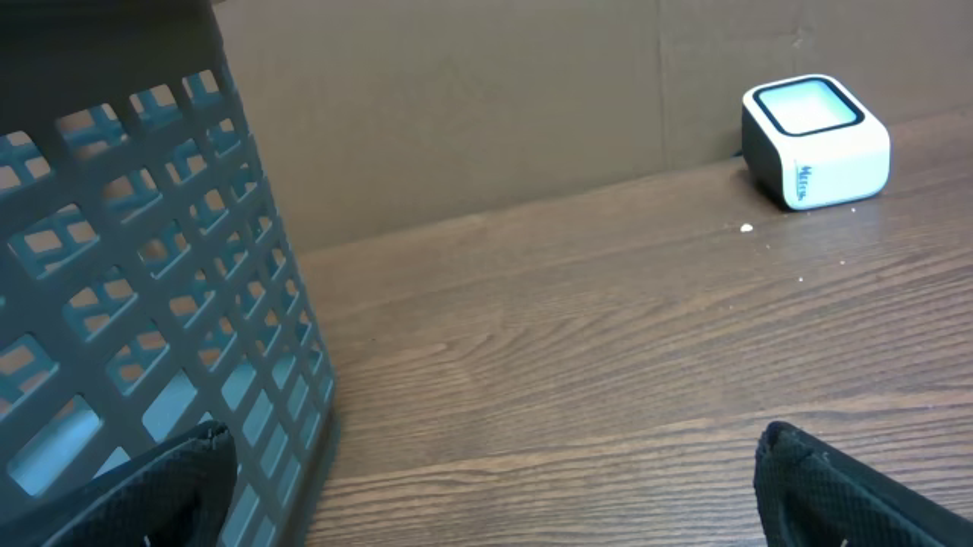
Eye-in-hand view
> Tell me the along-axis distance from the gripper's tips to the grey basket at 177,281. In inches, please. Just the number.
3.8
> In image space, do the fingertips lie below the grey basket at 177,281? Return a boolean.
True
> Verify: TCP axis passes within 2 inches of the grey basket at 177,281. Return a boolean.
False
